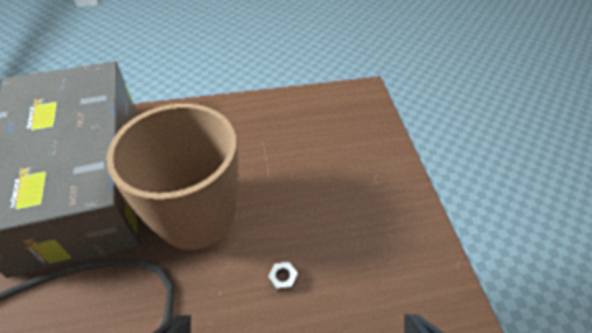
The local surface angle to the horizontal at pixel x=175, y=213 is 86 deg.
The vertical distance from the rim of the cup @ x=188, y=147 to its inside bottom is 8.6 cm.
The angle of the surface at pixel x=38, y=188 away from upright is 90 deg.
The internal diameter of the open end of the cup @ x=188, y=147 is 8.2 cm.
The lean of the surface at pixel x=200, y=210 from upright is 4 deg.
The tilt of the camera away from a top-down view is 39 deg.
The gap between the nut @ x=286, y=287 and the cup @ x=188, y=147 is 5.1 cm.
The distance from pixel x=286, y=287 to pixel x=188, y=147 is 14.2 cm.
